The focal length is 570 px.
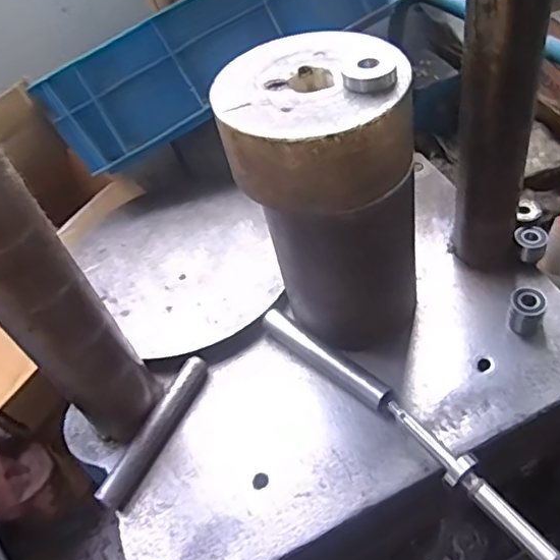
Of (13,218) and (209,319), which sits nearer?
(13,218)

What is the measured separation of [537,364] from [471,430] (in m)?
0.09

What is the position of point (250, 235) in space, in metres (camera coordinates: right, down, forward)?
(-0.030, -0.050, 0.647)

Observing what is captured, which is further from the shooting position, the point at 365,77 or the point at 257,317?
the point at 257,317

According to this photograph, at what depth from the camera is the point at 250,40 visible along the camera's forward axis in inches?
26.51

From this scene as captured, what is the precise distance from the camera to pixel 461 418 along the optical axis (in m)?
0.49

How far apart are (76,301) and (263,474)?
20.7 cm

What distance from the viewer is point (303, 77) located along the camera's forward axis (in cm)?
43.4

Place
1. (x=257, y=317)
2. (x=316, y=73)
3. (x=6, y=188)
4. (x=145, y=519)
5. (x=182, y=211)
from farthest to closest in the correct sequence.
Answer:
(x=182, y=211) > (x=257, y=317) > (x=145, y=519) > (x=316, y=73) > (x=6, y=188)

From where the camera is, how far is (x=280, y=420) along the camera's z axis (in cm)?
52.8

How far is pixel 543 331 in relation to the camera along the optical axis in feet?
1.72

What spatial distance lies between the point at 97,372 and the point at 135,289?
0.18 metres

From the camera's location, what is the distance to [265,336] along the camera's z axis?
22.97 inches

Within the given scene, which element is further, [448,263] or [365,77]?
[448,263]

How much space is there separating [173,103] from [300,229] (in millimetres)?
333

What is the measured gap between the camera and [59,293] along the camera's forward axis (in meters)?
0.43

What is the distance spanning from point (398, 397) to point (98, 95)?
1.537ft

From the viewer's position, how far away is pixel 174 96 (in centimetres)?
68.5

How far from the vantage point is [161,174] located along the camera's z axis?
0.79 meters

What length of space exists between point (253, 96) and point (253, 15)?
303 mm

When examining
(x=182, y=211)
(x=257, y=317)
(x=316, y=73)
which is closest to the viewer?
(x=316, y=73)

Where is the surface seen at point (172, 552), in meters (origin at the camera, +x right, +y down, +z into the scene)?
(-0.082, 0.214, 0.472)

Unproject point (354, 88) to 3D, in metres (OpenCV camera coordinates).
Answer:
(0.054, -0.136, 0.393)
